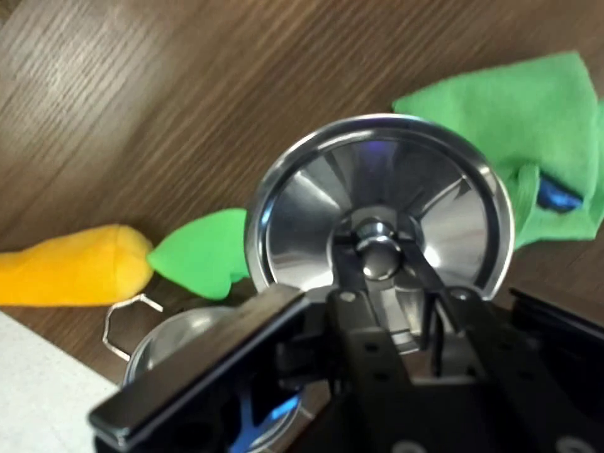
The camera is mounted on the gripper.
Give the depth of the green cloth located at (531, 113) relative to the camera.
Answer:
23.9 cm
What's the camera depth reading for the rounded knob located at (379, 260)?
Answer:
15.3 cm
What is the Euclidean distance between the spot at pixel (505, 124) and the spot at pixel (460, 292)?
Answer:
15.1 cm
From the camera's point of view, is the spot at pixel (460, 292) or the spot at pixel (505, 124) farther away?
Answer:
the spot at pixel (505, 124)
